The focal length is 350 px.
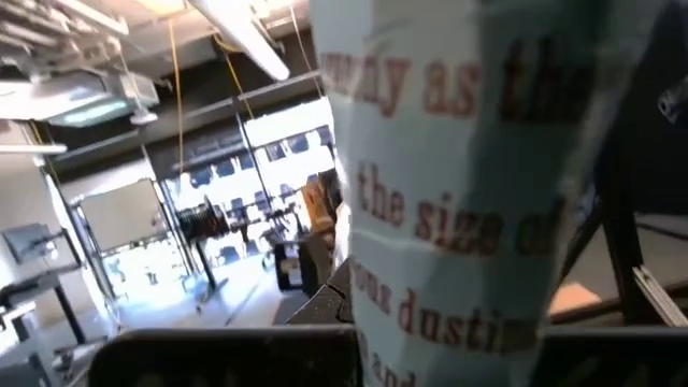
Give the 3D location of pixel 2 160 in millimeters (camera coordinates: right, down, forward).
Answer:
(-3801, -398, 3800)

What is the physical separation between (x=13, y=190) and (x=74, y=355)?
1.97 m

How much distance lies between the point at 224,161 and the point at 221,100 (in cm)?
82.1

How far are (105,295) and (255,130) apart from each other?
2.92 m

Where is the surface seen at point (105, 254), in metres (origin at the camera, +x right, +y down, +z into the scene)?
(-3.214, 0.764, 4.583)

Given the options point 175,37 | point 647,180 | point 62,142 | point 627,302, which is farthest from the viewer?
point 62,142

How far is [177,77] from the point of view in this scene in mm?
4584

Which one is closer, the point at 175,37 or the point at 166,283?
the point at 175,37

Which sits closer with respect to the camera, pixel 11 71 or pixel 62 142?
pixel 11 71

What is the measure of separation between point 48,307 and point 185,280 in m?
1.44

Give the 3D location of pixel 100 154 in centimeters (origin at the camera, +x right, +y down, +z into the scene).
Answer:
(-326.0, -56.2, 454.8)

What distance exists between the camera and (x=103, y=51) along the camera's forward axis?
3.34 metres

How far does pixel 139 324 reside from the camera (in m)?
4.17

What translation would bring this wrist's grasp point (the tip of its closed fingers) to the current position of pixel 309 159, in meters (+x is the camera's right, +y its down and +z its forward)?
(-0.536, -0.529, 4.672)

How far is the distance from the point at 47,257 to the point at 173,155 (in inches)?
71.05

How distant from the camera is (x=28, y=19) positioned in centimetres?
282.3

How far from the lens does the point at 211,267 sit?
190.95 inches

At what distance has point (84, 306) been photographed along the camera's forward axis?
164.23 inches

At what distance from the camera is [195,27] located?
3.87 m

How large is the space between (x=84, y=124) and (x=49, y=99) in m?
0.97

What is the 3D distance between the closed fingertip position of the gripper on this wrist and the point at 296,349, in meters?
0.08

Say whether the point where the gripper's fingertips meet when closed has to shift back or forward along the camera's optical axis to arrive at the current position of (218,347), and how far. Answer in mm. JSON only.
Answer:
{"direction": "back", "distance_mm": 75}

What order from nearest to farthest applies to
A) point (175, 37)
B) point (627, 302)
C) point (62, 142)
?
point (627, 302)
point (175, 37)
point (62, 142)

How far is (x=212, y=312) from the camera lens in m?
3.91

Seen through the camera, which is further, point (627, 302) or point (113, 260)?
point (113, 260)

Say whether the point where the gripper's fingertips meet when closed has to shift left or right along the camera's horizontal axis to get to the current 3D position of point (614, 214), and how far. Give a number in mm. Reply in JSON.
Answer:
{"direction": "right", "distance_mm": 437}

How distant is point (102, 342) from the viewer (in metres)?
3.61
